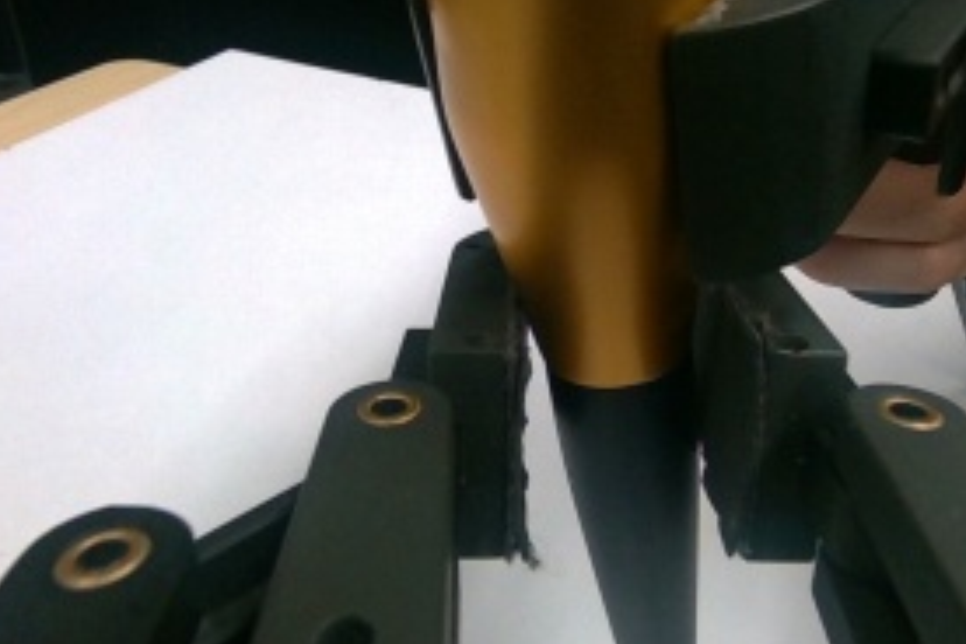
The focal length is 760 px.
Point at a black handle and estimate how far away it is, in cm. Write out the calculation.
Position in the image: (635, 523)
Edge pixels: (578, 515), (694, 512)
Size in pixels = sqrt((694 - 578)^2 + (515 - 512)^2) = 116 px
Actual size ≈ 1.5 cm
Depth = focal length * actual size / size in pixels = 760 * 1.5 / 116 = 9.8 cm
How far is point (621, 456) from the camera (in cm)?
8.9
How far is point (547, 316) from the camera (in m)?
0.080
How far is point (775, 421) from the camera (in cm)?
7.4
